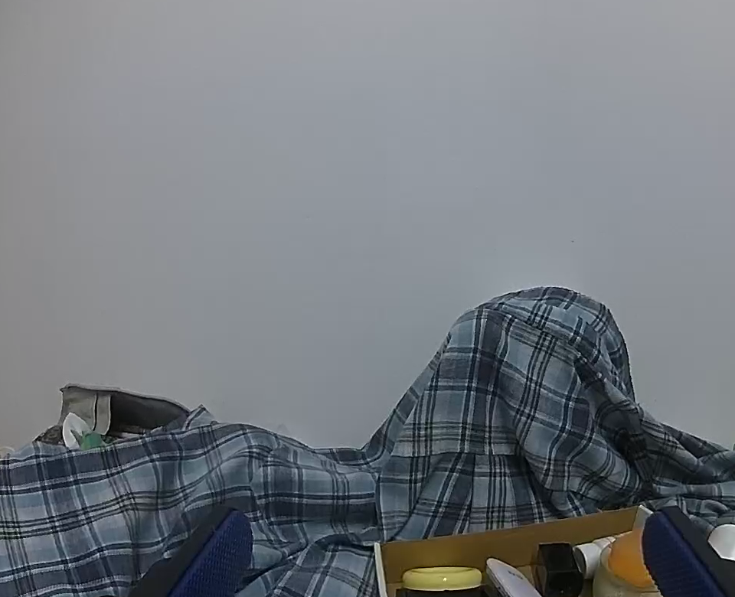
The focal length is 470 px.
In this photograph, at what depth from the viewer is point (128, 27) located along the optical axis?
566mm

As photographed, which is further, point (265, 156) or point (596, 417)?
point (265, 156)

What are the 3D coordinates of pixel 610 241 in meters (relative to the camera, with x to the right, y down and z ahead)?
(0.291, -0.078, 0.518)

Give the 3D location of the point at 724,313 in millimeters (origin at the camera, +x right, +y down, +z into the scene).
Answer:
(476, 3, 504)

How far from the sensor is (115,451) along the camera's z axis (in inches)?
13.90

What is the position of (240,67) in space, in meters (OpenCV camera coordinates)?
(-0.176, -0.304, 0.552)

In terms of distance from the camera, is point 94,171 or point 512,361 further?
point 94,171

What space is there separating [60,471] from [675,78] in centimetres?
83.9

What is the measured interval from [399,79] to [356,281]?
25.5 centimetres

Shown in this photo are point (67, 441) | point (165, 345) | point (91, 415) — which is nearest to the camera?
point (67, 441)

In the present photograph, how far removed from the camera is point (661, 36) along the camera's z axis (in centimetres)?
51.3

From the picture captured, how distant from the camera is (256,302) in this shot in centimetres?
54.5

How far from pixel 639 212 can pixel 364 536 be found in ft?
1.61

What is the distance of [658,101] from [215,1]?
24.70 inches

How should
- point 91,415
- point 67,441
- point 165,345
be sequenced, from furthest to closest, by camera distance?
point 165,345
point 91,415
point 67,441

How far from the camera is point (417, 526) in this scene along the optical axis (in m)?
0.37

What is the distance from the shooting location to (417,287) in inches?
20.99

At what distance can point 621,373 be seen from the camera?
0.41m

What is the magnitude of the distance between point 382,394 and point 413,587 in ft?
0.89

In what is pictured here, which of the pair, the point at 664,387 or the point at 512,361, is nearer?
the point at 512,361

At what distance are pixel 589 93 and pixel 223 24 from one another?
0.49 m

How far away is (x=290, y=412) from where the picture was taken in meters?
0.54

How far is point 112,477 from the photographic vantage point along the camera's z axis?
1.085 ft
